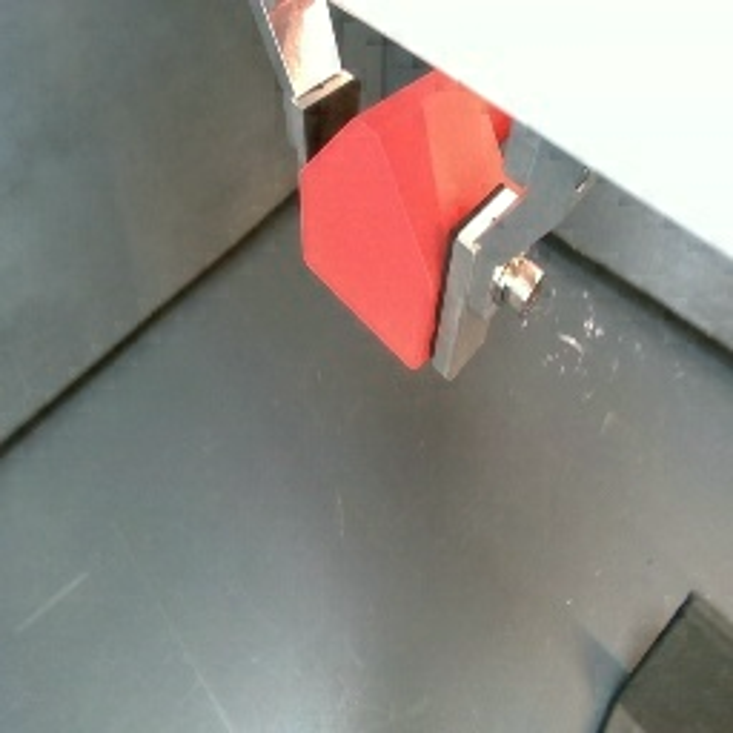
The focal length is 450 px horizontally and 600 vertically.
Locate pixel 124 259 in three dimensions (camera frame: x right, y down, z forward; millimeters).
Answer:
(-125, -44, 238)

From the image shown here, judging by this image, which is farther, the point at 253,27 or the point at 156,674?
the point at 253,27

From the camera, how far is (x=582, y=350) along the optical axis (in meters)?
0.237

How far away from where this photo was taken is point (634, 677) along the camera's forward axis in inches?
6.16

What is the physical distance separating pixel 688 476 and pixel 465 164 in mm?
164

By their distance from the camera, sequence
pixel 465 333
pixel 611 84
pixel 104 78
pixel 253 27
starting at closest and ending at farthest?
pixel 611 84
pixel 465 333
pixel 104 78
pixel 253 27

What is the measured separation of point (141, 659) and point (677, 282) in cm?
28.6

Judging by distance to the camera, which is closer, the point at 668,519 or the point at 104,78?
the point at 668,519

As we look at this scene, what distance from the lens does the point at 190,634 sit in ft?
0.593

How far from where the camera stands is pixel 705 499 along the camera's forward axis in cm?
19.9

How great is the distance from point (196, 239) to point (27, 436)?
0.115m

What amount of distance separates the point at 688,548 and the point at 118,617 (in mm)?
241

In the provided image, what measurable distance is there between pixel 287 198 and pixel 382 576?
188 millimetres

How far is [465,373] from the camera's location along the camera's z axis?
233 millimetres

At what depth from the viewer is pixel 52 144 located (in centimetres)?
21.9

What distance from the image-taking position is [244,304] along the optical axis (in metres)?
0.258

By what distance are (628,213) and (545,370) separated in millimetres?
83

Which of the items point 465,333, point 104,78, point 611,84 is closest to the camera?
point 611,84

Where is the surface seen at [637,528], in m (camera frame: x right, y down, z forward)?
(0.122, 0.052, 0.194)

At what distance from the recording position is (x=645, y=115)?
61mm

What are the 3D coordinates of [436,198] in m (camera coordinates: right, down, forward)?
(0.021, -0.035, 0.122)

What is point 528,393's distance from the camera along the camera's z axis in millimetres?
226

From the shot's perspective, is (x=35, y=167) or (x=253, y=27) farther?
(x=253, y=27)
